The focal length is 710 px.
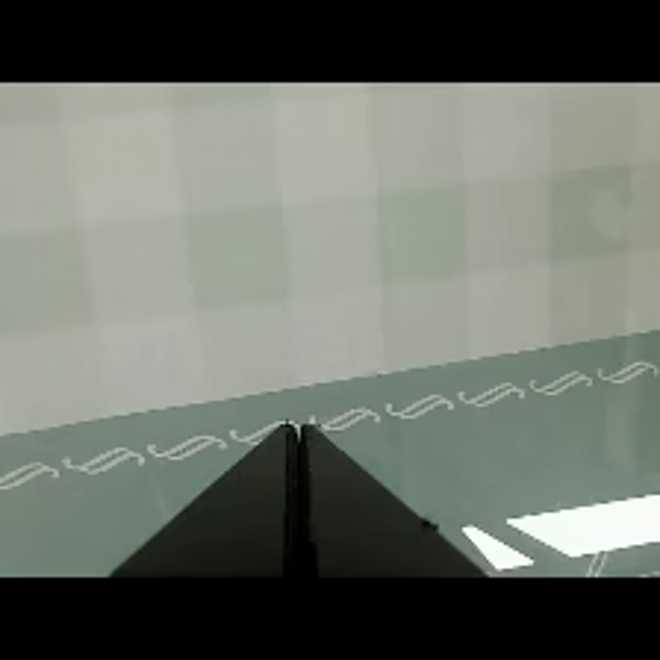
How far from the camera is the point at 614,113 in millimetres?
307

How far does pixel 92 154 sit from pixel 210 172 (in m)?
0.045

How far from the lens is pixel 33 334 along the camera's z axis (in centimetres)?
27.9

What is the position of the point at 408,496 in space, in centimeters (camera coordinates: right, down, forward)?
(4.7, 7.3, 33.3)

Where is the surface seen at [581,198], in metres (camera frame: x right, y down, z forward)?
(0.122, -0.063, 0.314)

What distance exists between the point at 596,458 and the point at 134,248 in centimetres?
24.2

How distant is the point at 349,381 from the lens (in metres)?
0.313

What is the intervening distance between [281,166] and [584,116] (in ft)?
0.441

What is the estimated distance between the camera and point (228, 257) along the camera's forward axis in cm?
28.8

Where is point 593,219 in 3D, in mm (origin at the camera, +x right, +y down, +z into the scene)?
(128, -55, 318)

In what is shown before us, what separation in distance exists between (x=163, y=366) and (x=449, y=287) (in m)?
0.128

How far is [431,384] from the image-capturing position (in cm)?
32.1

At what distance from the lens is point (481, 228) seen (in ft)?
1.010

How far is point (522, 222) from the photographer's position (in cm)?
31.1

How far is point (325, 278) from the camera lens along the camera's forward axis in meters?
0.299

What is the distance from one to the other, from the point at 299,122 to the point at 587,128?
12.8 cm

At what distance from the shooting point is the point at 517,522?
0.349 meters

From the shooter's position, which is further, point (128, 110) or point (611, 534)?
point (611, 534)

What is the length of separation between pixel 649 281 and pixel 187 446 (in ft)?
0.741
